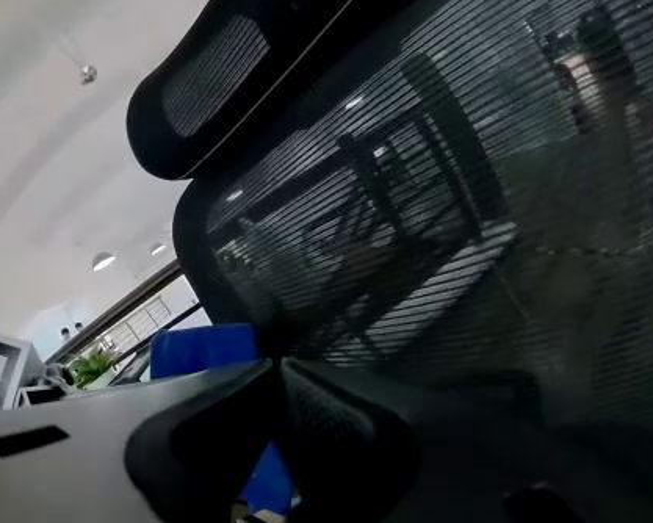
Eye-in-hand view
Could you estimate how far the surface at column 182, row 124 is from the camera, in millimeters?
175 mm or so.
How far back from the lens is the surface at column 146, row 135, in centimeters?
Roughly 17.5 cm from the viewpoint.
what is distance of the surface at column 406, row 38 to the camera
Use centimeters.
That's 9.9 cm.
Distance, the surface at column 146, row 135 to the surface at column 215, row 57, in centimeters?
Estimated: 10.6 cm.
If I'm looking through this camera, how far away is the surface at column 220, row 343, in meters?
Around 0.184 m.
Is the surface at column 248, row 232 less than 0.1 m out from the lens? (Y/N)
N.
